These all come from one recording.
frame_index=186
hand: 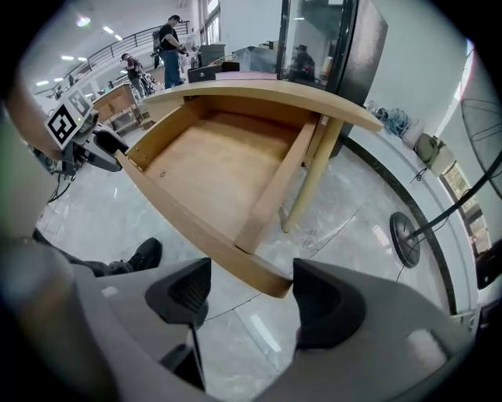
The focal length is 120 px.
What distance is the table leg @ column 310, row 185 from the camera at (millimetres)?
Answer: 294 millimeters
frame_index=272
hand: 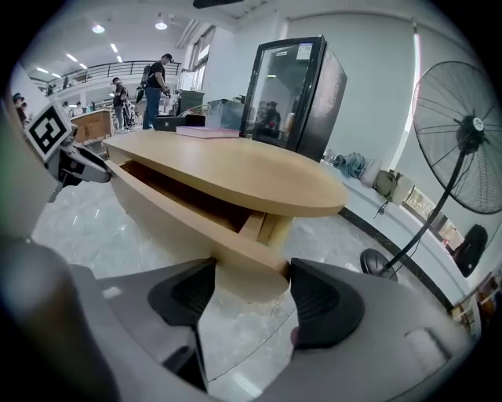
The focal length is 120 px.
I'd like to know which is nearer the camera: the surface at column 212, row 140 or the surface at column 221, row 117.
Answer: the surface at column 212, row 140
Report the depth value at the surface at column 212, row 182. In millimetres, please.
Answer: 114 millimeters
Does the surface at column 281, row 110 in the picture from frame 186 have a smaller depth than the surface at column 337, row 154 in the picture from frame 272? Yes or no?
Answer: yes
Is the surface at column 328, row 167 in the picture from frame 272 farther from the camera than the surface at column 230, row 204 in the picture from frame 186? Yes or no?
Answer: yes
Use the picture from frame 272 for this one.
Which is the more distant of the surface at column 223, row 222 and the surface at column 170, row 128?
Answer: the surface at column 170, row 128
